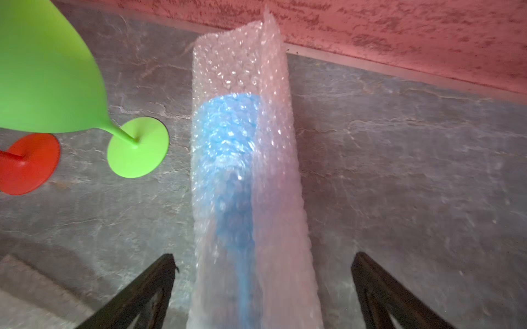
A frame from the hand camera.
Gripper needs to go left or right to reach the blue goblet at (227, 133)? left
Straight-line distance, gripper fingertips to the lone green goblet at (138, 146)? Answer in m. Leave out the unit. 0.207
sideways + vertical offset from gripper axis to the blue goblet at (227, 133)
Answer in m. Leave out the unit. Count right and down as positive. -0.023, -0.047
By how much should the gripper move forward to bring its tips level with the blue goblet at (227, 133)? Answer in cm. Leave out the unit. 5.9
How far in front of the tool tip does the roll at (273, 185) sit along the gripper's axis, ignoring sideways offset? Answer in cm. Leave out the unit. 4.1
